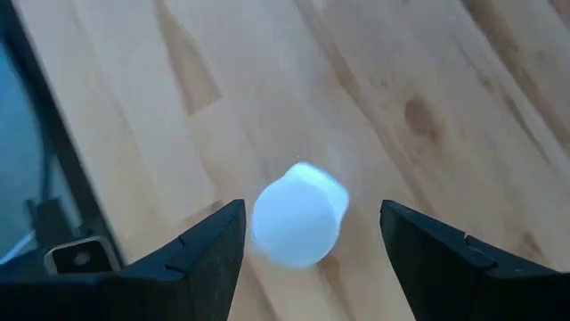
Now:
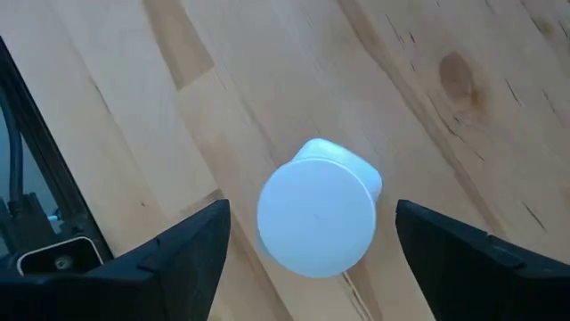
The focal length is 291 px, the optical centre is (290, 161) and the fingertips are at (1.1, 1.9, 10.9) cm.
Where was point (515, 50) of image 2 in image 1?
[464, 99]
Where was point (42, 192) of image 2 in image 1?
[65, 196]
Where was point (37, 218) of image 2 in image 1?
[61, 219]
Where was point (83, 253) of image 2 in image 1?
[97, 252]
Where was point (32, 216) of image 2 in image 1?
[57, 216]
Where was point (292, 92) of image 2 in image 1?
[283, 122]
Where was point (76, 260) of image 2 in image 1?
[92, 257]
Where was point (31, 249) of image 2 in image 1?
[57, 244]
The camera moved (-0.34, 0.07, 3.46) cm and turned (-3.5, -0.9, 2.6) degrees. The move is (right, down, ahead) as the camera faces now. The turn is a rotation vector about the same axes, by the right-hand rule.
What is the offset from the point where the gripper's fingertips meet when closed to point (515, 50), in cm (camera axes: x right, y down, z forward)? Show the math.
Match in image 1: (464, 99)
Lens distortion: small
Without the rotation = (464, 99) rotated by (3.5, 0.9, -2.6) degrees = (470, 71)
Parallax in x = 470 - 515 = -45 px
Pixels from centre = 470 - 290 = 180 px
Depth = (focal length * move right - pixels from centre * move ahead) / parallax = (291 * (-0.34) - 180 * 3.46) / (-45) = (-98.94 - 622.8) / (-45) = -721.74 / (-45) = 16.0 cm
Right of the camera ~ 12.5 cm
Down from the camera ~ -6.2 cm
From the fingertips = (right, down, depth) - fingertips = (12.5, -6.2, 16.0) - (1.1, 1.9, 10.9) = (11.4, -8.1, 5.1) cm
Between the fingers? no
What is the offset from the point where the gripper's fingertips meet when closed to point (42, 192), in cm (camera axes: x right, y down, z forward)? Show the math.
Match in image 1: (65, 196)
Lens distortion: small
Without the rotation = (65, 196) rotated by (3.5, 0.9, -2.6) degrees = (75, 188)
Parallax in x = 75 - 42 = 33 px
Pixels from centre = 75 - 290 = -215 px
Depth = (focal length * move right - pixels from centre * move ahead) / parallax = (291 * (-0.34) - (-215) * 3.46) / 33 = (-98.94 - (-743.9)) / 33 = 644.96 / 33 = 19.5 cm
Right of the camera ~ -16.9 cm
Down from the camera ~ 2.1 cm
From the fingertips = (right, down, depth) - fingertips = (-16.9, 2.1, 19.5) - (1.1, 1.9, 10.9) = (-18.0, 0.2, 8.6) cm
Between the fingers? no
